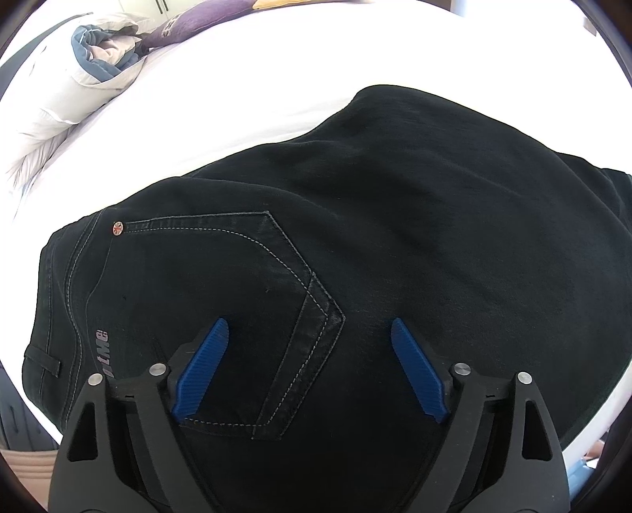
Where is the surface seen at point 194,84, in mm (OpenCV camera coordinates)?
(-235, -360, 346)

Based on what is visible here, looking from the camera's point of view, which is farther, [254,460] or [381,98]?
[381,98]

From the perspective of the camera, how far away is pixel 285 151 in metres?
0.155

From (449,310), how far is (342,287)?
6.0 centimetres

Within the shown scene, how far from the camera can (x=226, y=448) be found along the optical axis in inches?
4.00

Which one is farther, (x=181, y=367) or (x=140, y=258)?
(x=140, y=258)

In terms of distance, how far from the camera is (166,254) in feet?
0.467

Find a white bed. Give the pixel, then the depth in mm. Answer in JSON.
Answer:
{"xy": [244, 106], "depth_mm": 269}

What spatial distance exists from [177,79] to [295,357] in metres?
0.650

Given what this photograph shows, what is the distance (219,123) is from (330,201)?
0.233 m

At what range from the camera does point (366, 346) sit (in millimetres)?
113

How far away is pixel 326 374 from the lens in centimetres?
11.2

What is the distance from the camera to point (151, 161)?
0.262m

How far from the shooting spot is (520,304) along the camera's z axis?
0.104m

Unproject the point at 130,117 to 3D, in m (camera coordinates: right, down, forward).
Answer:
(-0.424, -0.344, 0.370)

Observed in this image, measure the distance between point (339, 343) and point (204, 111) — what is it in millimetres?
364

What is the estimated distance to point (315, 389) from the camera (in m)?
0.110

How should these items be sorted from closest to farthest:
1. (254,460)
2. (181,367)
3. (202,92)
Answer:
(181,367)
(254,460)
(202,92)
